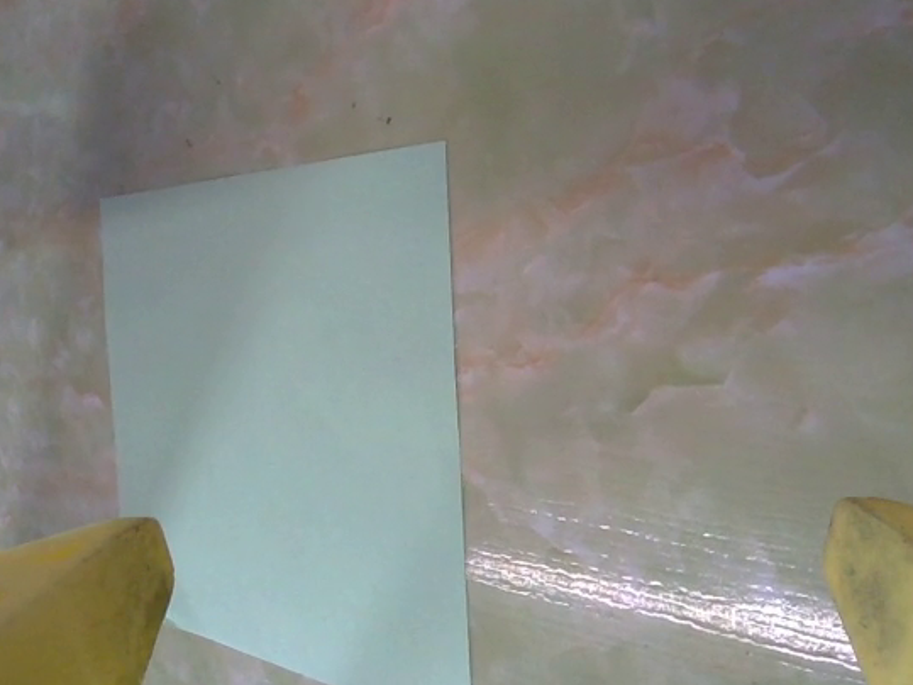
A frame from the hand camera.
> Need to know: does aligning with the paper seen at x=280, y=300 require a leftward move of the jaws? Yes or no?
yes
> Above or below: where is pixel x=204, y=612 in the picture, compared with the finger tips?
below
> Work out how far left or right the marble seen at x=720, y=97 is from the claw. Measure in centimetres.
5.9 centimetres to the right
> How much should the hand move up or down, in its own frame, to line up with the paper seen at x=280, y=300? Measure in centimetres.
4.1 centimetres down
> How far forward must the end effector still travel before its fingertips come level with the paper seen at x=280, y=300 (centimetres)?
15.8 centimetres
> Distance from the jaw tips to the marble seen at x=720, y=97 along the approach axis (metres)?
0.104 metres
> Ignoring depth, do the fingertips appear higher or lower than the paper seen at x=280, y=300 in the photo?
lower
